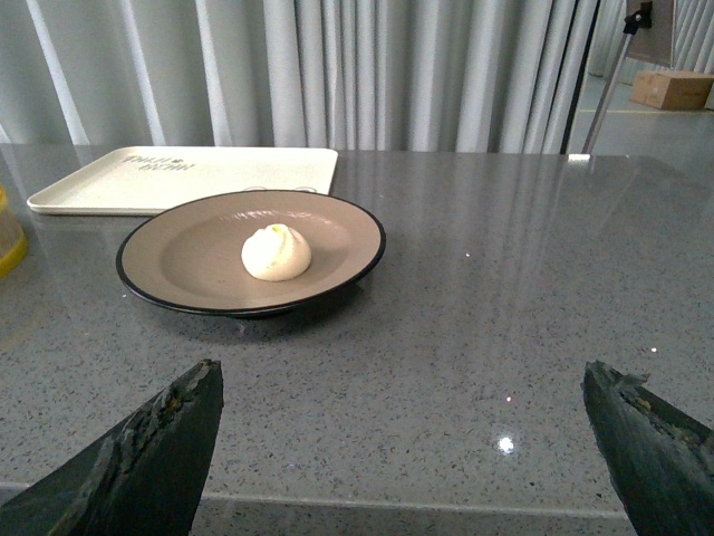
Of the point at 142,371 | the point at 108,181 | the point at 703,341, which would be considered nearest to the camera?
the point at 142,371

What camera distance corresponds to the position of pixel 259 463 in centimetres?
24.7

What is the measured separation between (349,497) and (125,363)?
191 millimetres

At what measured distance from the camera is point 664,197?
60.5cm

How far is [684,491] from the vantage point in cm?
7.2

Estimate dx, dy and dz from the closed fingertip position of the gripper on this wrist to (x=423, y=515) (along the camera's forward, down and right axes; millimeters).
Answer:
(124, 101, 26)

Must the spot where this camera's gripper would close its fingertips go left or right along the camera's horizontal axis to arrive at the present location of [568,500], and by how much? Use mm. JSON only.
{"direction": "right", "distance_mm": 103}

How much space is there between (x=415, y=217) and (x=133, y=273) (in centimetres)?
32.5

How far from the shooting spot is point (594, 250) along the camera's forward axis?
470 mm

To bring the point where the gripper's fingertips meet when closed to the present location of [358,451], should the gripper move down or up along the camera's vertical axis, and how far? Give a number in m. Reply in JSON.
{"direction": "down", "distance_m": 0.080}

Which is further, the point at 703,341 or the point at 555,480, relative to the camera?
the point at 703,341

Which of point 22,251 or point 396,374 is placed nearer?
point 396,374

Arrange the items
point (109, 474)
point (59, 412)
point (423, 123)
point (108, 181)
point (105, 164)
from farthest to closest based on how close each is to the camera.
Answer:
1. point (423, 123)
2. point (105, 164)
3. point (108, 181)
4. point (59, 412)
5. point (109, 474)

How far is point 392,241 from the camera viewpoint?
48.5 cm

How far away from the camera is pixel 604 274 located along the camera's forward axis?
429 mm

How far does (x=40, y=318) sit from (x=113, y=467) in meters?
0.37

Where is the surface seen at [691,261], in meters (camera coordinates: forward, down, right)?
(0.452, -0.012, 0.343)

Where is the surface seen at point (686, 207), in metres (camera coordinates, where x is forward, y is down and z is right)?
(0.578, -0.087, 0.433)

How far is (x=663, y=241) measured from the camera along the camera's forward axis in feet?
1.60

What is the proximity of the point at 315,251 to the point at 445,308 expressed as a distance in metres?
0.13

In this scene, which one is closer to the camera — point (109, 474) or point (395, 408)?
point (109, 474)

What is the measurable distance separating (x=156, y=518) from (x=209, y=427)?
0.068ft

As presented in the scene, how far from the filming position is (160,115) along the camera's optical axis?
2.560 ft

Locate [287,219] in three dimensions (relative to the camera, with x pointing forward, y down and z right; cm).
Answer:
(45.8, -5.6, -7.2)

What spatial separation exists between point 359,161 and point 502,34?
1.001ft

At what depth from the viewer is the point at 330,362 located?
1.048 feet

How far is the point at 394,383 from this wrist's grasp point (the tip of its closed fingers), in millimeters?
208
